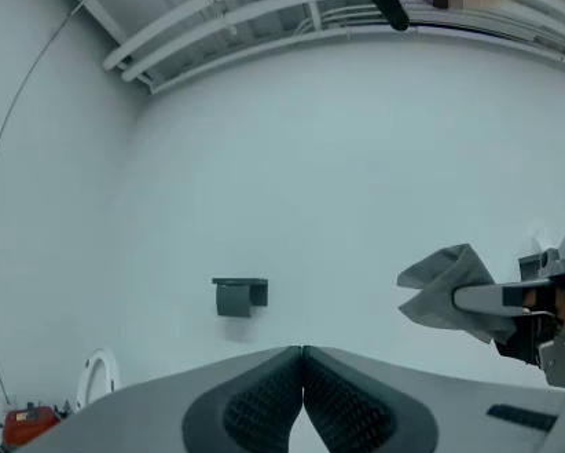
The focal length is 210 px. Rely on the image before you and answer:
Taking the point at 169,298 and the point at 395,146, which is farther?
the point at 169,298

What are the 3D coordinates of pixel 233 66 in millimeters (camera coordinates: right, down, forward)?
(-407, -1267, 1439)

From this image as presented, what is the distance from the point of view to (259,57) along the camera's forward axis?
138.4cm

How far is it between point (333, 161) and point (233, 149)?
1.831ft

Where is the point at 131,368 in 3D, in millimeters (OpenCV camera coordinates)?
(-900, 795, 913)

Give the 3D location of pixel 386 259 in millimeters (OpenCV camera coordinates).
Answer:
(393, 121, 717)

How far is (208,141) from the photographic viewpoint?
1.208 meters

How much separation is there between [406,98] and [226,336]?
146.4 cm

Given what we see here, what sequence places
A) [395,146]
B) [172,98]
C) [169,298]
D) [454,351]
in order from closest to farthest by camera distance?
[454,351], [395,146], [169,298], [172,98]

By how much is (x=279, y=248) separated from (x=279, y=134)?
607 mm

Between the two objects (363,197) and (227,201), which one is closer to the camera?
(363,197)

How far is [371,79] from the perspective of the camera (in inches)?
39.73

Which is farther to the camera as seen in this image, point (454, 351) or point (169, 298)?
point (169, 298)

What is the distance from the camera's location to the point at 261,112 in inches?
45.29

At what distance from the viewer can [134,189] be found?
4.340ft

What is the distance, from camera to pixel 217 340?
0.816m

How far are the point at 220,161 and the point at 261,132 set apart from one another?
273 mm

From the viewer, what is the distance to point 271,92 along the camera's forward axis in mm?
1186

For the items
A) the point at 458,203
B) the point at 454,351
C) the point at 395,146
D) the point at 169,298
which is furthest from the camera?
the point at 169,298

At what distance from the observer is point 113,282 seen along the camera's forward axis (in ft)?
3.725

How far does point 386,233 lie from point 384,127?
1.755 feet

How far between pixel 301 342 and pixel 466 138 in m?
1.194

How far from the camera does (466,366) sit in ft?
1.611
